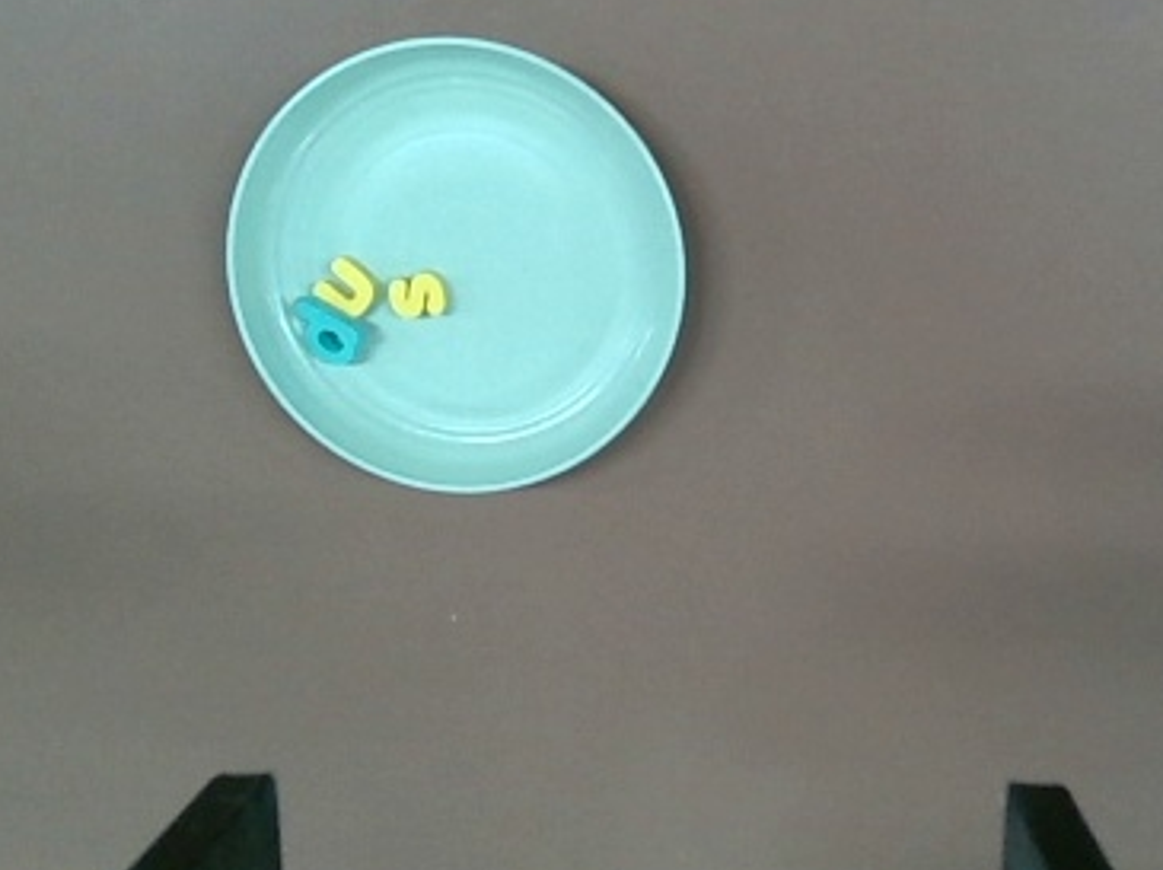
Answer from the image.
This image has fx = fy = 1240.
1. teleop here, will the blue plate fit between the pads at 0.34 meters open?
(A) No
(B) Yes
(B)
